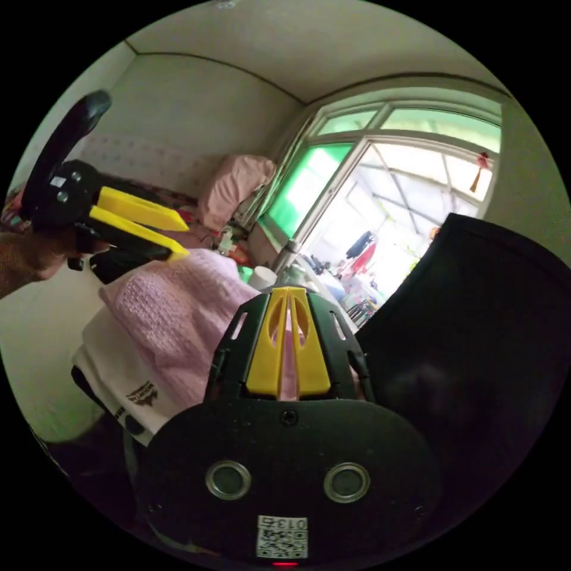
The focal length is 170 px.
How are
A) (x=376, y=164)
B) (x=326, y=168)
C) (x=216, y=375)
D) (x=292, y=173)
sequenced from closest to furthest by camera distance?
(x=216, y=375)
(x=326, y=168)
(x=292, y=173)
(x=376, y=164)

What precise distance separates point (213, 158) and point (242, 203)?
40.38 inches

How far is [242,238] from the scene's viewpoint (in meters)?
1.483

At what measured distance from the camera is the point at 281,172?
1.469m

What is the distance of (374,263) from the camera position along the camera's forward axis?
128.43 inches

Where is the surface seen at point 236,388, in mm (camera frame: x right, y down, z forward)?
(-20, 39, 58)

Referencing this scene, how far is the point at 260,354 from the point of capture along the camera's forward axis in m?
0.072

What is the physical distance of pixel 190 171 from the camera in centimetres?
162.1

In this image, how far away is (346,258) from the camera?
3.237 metres

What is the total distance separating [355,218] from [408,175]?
1.398m

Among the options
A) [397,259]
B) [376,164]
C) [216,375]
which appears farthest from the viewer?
[397,259]

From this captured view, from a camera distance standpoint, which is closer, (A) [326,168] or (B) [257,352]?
(B) [257,352]

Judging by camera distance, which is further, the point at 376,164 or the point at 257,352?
the point at 376,164

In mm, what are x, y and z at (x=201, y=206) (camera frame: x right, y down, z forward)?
(-789, -774, 1311)

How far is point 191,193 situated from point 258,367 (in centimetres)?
252.8

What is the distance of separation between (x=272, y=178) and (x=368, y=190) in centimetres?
235.4

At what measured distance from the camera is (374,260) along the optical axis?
10.651 ft

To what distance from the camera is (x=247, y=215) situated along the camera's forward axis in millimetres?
1501

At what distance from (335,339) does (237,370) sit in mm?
47

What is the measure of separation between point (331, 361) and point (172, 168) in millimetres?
2616

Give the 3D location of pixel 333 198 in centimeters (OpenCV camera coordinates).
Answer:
(36.1, -71.1, 114.5)

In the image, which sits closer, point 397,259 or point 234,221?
point 234,221

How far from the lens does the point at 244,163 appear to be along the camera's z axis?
128.8 centimetres
